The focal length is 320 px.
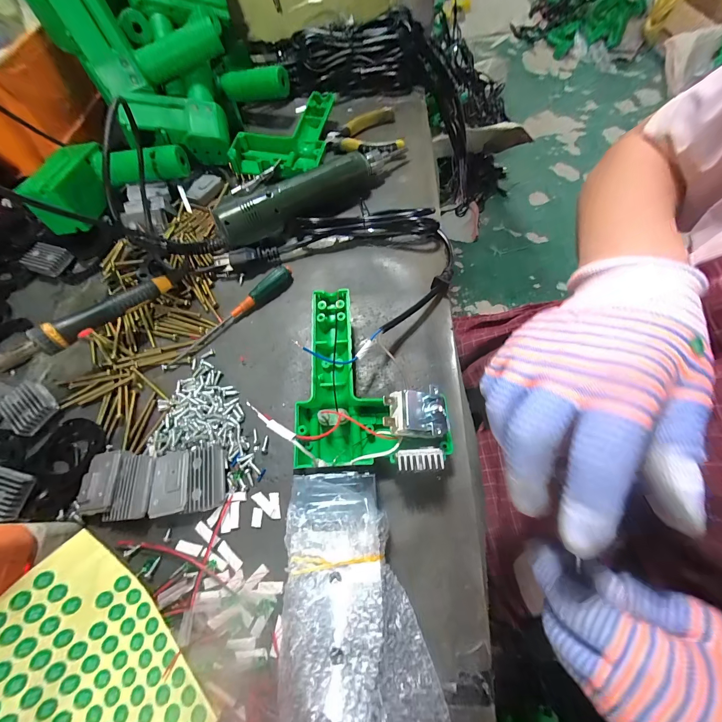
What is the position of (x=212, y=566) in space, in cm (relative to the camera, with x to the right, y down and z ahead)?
(-10.7, 14.9, 23.3)

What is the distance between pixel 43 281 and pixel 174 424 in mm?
270

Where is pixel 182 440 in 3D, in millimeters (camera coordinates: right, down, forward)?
(-151, 67, 271)

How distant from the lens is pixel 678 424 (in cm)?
14.9

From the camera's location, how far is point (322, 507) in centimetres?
21.7

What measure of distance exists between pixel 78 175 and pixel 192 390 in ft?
0.992

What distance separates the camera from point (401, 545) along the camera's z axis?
9.17 inches

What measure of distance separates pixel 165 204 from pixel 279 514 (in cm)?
37.4

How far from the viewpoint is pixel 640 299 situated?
0.586ft

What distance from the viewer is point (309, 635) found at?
0.197 meters

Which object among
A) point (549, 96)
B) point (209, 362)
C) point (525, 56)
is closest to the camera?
point (209, 362)

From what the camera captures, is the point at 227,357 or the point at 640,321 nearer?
the point at 640,321

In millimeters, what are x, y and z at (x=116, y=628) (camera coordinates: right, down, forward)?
(-164, 180, 216)

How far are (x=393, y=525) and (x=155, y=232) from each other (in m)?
0.403

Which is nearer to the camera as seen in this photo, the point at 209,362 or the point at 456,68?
the point at 209,362

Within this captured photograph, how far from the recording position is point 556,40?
1926 millimetres

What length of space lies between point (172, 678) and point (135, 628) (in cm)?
4.1

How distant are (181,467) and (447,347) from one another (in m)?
0.247

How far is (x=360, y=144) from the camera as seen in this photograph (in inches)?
16.40

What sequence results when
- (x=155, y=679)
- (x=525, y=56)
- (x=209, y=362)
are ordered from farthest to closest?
(x=525, y=56) > (x=209, y=362) > (x=155, y=679)

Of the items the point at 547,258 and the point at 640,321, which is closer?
the point at 640,321

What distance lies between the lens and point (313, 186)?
362mm

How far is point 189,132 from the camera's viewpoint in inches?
15.48
